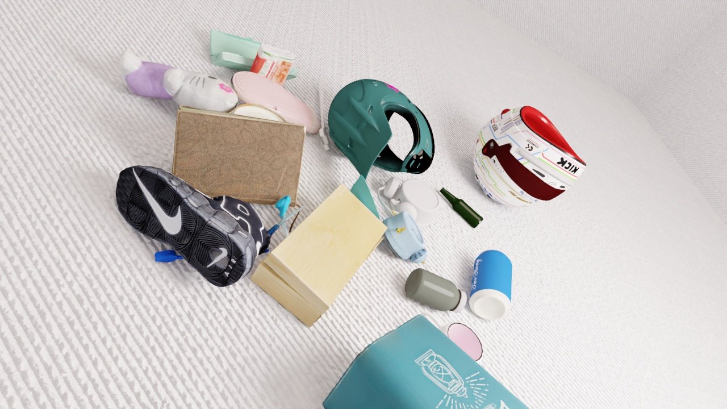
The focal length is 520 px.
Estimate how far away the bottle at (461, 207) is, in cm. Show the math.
Opposite edges: (440, 189), (479, 224)
Real size parallel to the image plane ≈ 12.4 cm
Size in the image = √((479 − 440)² + (224 − 189)²) = 52 px
Distance = focal length × real size / size in the image = 520 × 12.4 / 52 = 124.0 cm
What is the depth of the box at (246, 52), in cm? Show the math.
Opposite edges: (210, 48), (296, 69)
Real size parallel to the image plane ≈ 20.4 cm
Size in the image = √((296 − 210)² + (69 − 48)²) = 89 px
Distance = focal length × real size / size in the image = 520 × 20.4 / 89 = 119.2 cm
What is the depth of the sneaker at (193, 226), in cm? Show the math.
Opposite edges: (121, 171), (253, 265)
Real size parallel to the image plane ≈ 24.5 cm
Size in the image = √((253 − 121)² + (265 − 171)²) = 162 px
Distance = focal length × real size / size in the image = 520 × 24.5 / 162 = 78.6 cm
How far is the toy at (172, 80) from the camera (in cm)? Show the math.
Opposite edges: (120, 64), (238, 101)
Real size parallel to the image plane ≈ 22.8 cm
Size in the image = √((238 − 120)² + (101 − 64)²) = 124 px
Distance = focal length × real size / size in the image = 520 × 22.8 / 124 = 95.6 cm
